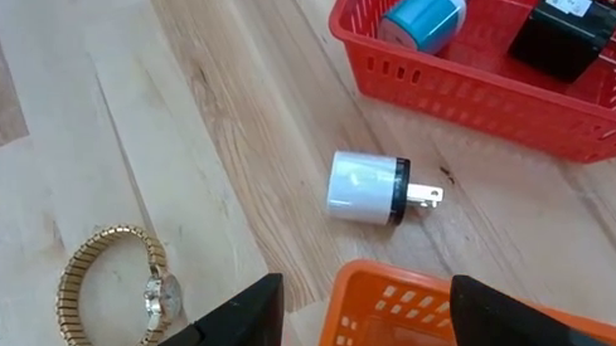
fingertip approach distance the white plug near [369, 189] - 7.4 centimetres.
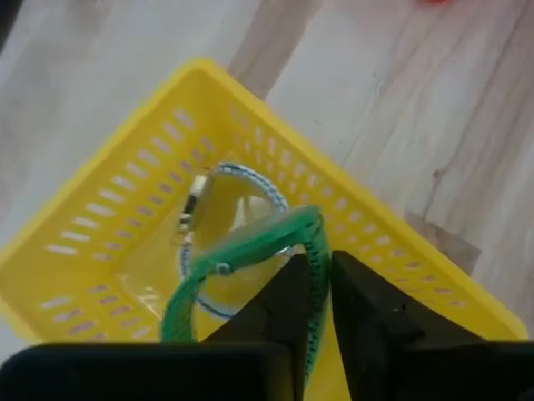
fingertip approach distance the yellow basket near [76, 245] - 3.3 centimetres.
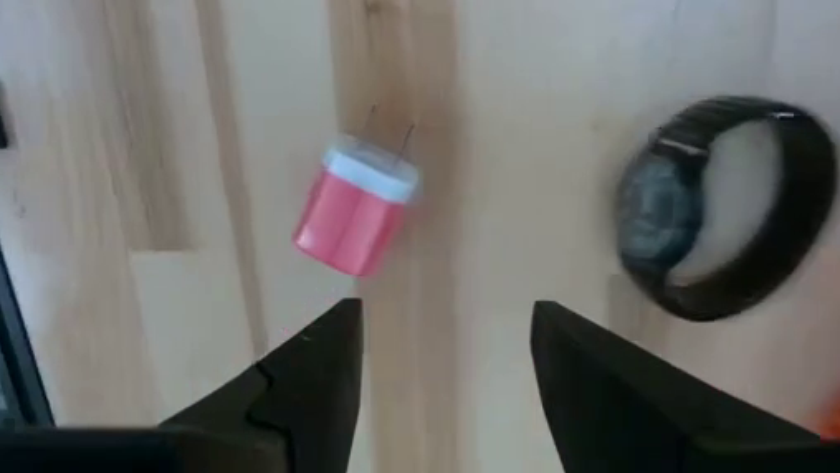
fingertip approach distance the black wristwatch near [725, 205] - 7.0 centimetres.
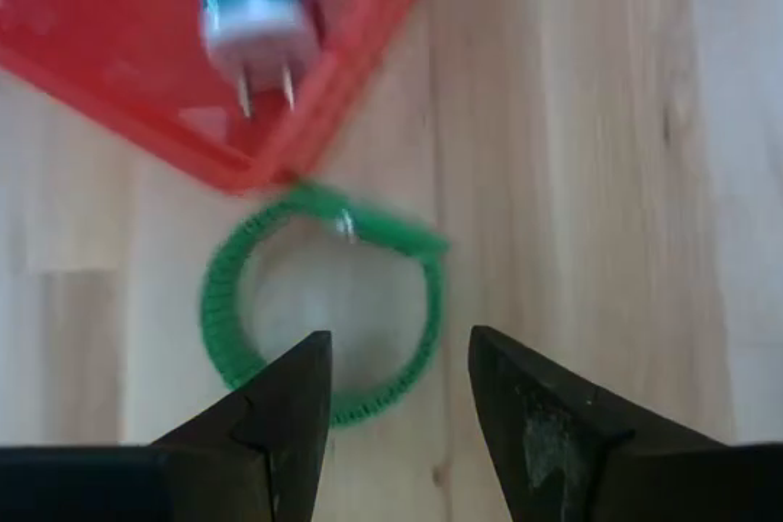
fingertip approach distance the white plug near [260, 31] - 3.7 centimetres.
